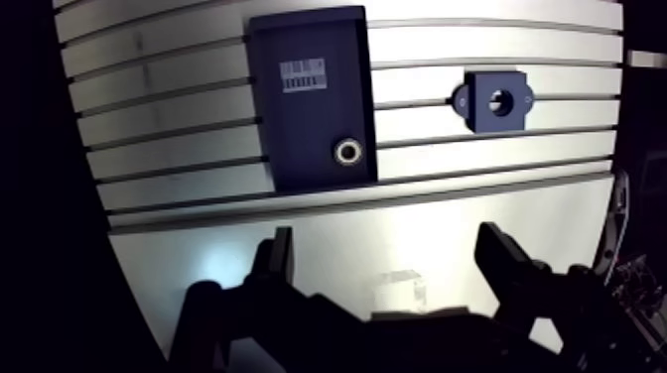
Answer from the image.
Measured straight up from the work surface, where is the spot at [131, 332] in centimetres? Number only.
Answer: 1.5
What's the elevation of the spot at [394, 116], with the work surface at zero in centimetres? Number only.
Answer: 0.0
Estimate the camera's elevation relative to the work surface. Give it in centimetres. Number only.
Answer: 44.9
